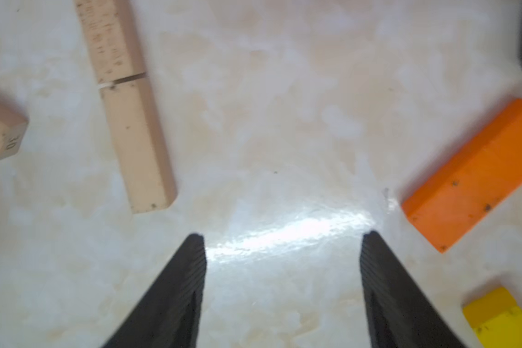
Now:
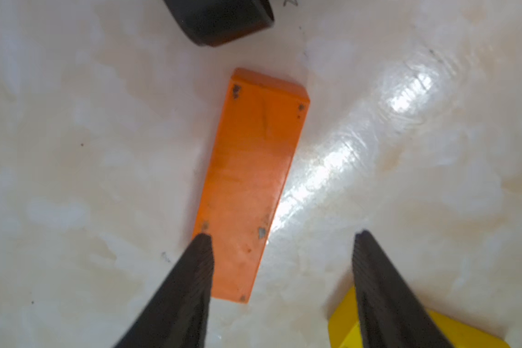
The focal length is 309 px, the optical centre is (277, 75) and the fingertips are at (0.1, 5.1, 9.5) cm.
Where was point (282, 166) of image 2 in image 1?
out of view
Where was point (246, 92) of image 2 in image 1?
out of view
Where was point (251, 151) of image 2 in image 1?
[515, 151]
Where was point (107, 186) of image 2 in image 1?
[385, 122]
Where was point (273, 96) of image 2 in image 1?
out of view
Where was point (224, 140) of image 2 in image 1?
[502, 134]
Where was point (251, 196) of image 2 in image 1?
[496, 179]
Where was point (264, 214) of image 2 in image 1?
[496, 196]
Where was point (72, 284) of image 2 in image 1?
[311, 175]
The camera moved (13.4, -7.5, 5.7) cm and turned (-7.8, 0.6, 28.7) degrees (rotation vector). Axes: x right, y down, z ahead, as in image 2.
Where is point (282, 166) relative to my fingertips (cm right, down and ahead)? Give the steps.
Same point in image 1: out of view, so can't triangulate
Depth ≈ 11.1 cm
Right of the camera ≈ 0.2 cm
Down from the camera ≈ 3.1 cm
Offset = (right, down, depth) − fingertips = (0.2, 3.1, 11.1) − (0.1, 5.1, 9.5) = (0.1, -2.0, 1.6) cm
Is that point where the fingertips would close? no
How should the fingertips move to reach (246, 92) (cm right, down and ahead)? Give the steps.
Same point in image 1: out of view, so can't triangulate
Depth ≈ 10.6 cm
Right of the camera = (x − centre x) × depth / focal length = (246 − 277) × 10.6 / 309 = -1.1 cm
Down from the camera = (y − centre y) × depth / focal length = (92 − 75) × 10.6 / 309 = 0.6 cm
Offset = (right, down, depth) − fingertips = (-1.1, 0.6, 10.6) − (0.1, 5.1, 9.5) = (-1.2, -4.5, 1.1) cm
Is that point where the fingertips would close? no
